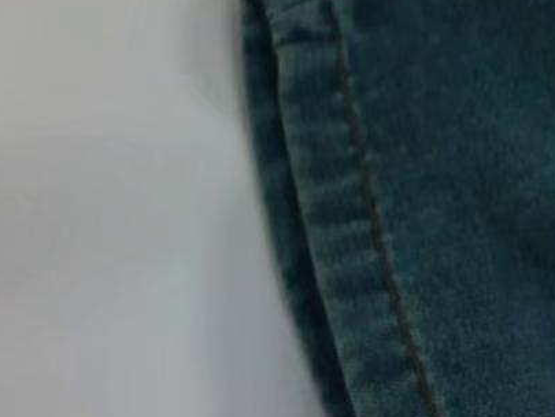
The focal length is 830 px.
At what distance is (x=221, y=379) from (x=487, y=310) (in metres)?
0.07

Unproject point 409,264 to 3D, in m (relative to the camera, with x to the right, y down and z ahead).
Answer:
(0.033, 0.014, 0.208)

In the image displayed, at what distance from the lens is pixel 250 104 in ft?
0.71

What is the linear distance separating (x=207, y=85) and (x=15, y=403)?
0.09 metres

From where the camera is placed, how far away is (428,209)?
21.0cm

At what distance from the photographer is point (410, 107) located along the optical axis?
0.707 ft

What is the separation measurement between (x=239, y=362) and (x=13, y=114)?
0.284 ft

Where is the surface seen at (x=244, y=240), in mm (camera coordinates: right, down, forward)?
(-8, 8, 209)

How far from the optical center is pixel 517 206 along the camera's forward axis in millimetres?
208

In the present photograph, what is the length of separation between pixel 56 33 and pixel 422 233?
0.355 feet

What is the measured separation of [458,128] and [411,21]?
3.1cm

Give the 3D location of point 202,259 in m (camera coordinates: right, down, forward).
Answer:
(-0.019, 0.013, 0.208)

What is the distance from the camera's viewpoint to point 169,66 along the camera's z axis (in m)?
0.22

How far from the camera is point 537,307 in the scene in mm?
205

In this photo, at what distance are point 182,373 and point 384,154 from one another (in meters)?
0.07

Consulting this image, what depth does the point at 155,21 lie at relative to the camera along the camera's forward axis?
0.725 feet

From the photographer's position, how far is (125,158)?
21.4cm

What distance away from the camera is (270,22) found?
217 millimetres
